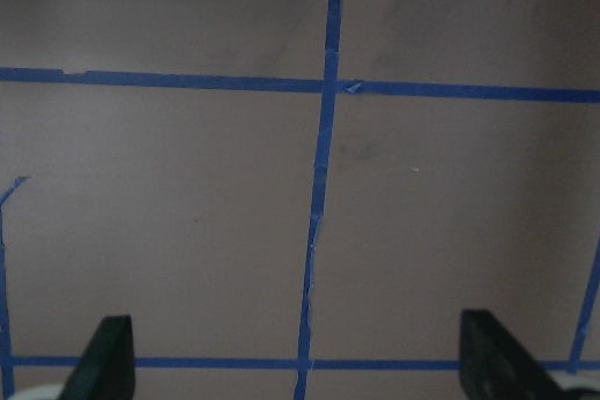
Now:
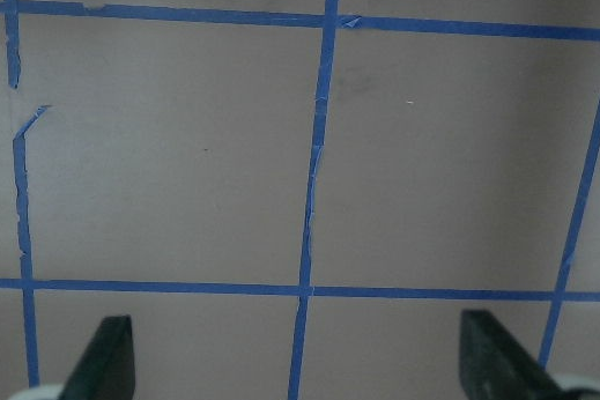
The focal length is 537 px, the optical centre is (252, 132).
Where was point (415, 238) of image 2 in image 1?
[421, 310]
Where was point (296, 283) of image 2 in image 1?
[294, 357]
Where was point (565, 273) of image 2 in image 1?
[580, 342]
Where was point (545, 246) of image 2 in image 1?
[558, 316]
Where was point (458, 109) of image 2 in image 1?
[466, 176]
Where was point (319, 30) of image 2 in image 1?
[318, 96]
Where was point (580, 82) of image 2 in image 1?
[597, 147]
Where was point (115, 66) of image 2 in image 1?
[98, 135]
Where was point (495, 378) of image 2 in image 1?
on the gripper
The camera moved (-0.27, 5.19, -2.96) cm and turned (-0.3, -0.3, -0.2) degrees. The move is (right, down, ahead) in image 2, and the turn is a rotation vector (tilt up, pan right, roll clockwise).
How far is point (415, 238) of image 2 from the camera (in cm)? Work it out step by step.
In image 1: (421, 310)
Lens distortion: small
With the camera's turn undone = (421, 310) rotated by (0.3, 0.3, 0.2) degrees = (423, 308)
Parallax in y = 308 - 238 = 70 px
Pixels from centre = 308 - 132 = 176 px
Depth = (focal length * move down - pixels from centre * move ahead) / parallax = (537 * 5.19 - 176 * (-2.96)) / 70 = (2787.03 - (-520.96)) / 70 = 3307.99 / 70 = 47.3 cm
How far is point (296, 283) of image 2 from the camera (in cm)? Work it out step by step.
In image 1: (294, 357)
Lens distortion: small
With the camera's turn undone = (294, 357) rotated by (0.3, 0.3, 0.2) degrees = (296, 354)
Parallax in y = 354 - 283 = 71 px
Pixels from centre = 354 - 132 = 222 px
Depth = (focal length * move down - pixels from centre * move ahead) / parallax = (537 * 5.19 - 222 * (-2.96)) / 71 = (2787.03 - (-657.12)) / 71 = 3444.15 / 71 = 48.5 cm
